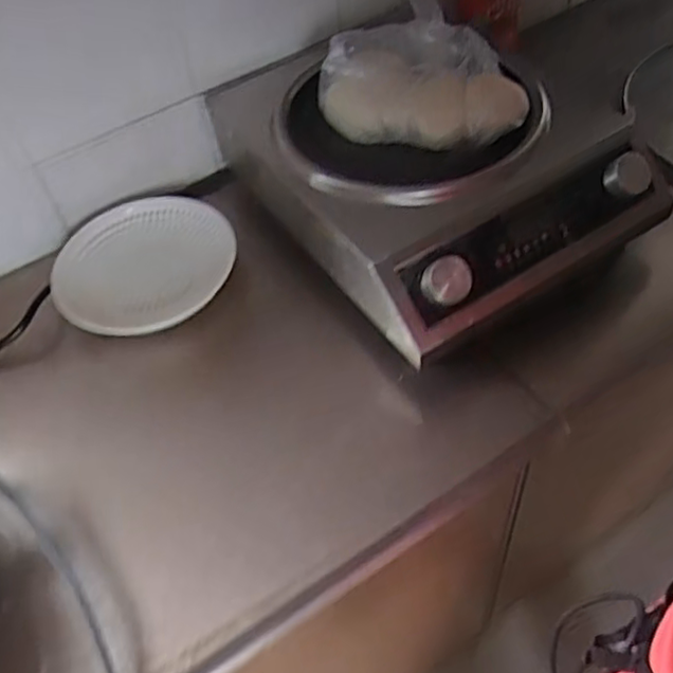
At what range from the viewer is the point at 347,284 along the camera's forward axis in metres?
0.706

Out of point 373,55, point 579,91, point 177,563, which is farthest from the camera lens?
point 579,91

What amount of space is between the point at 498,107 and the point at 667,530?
3.003ft

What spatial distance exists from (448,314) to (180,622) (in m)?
0.336

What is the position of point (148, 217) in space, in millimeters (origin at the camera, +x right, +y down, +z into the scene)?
(-221, -140, 830)

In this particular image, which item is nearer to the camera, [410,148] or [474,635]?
[410,148]

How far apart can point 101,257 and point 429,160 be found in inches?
14.74

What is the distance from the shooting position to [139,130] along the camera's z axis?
0.801 m

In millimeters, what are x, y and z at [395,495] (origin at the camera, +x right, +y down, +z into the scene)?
(50, 135, 599)

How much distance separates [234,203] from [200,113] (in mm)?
110

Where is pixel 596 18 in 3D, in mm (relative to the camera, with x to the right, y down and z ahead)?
(376, -460, 1021)

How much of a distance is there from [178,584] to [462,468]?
10.05 inches

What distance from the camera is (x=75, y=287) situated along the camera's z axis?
2.460 feet

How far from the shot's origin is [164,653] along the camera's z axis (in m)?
0.537

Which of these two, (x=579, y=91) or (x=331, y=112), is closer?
(x=331, y=112)

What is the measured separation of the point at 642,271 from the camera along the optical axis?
76.5cm

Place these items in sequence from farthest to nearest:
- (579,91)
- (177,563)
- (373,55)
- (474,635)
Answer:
(474,635) → (579,91) → (373,55) → (177,563)

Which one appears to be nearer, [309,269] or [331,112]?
[331,112]

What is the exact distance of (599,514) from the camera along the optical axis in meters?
1.065

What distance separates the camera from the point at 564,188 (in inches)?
26.51

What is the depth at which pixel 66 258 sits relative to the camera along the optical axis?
78.9 centimetres

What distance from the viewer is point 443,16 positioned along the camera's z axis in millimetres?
793

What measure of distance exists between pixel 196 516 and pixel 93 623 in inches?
4.44
